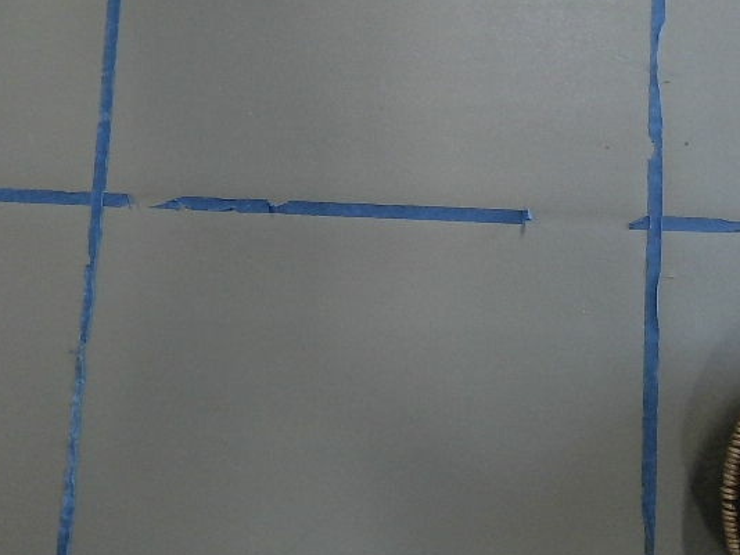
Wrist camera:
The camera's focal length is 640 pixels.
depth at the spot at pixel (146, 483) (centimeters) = 45.1
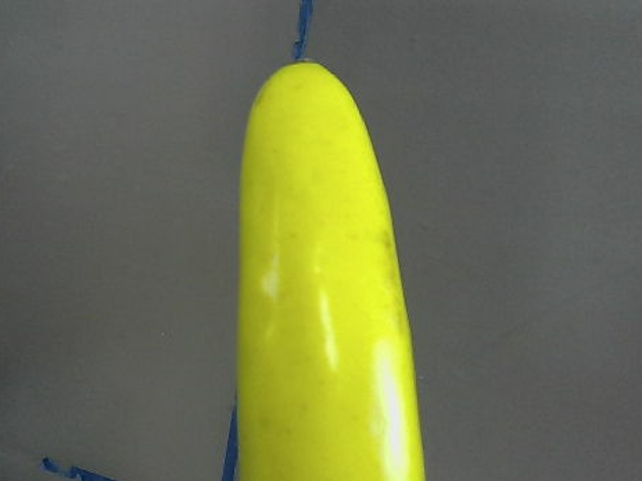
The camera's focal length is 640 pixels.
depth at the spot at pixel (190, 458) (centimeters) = 47.0
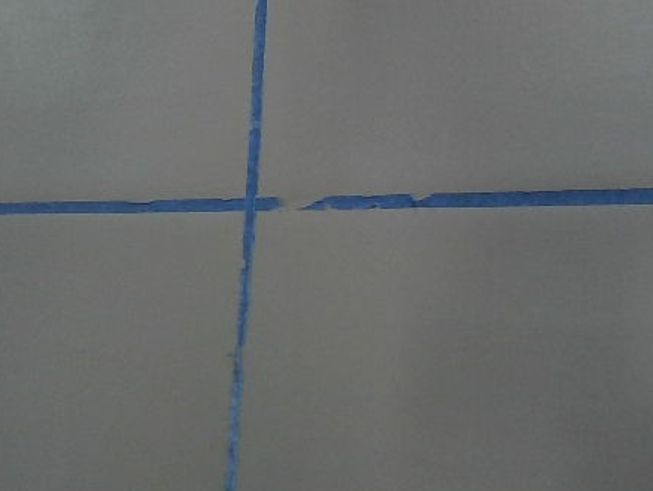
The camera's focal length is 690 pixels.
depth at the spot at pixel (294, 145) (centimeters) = 50.9
